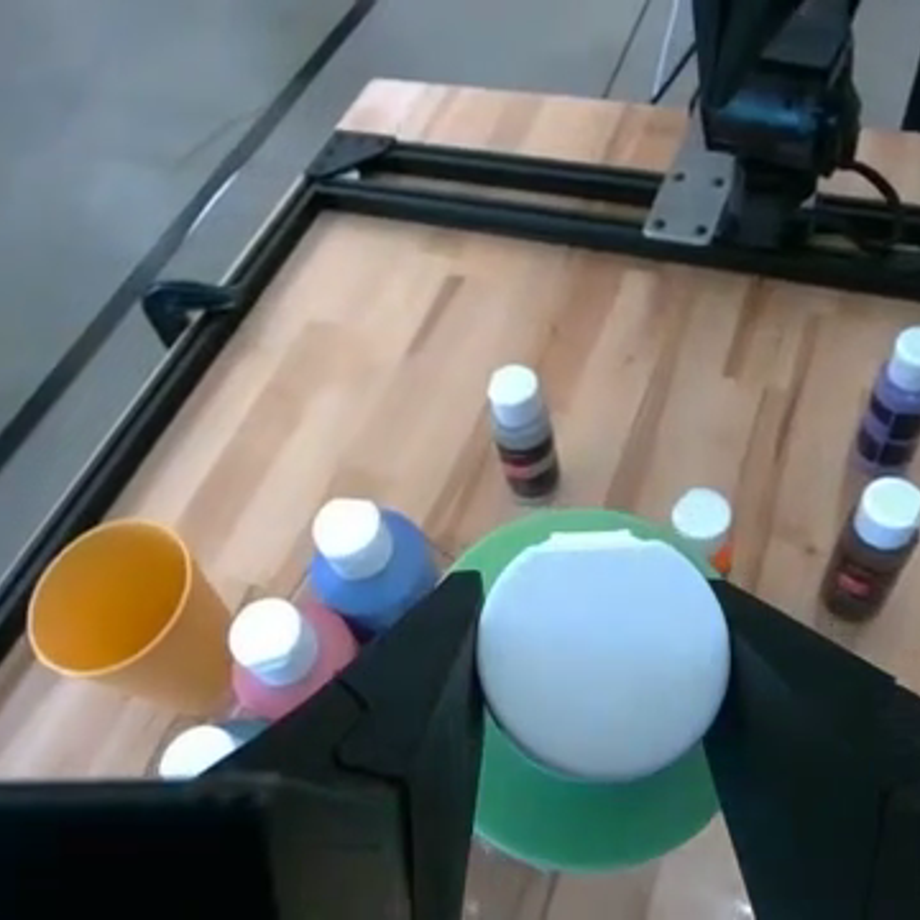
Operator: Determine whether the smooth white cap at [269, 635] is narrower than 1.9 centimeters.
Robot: no
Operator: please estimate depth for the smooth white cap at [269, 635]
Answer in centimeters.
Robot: 30.3
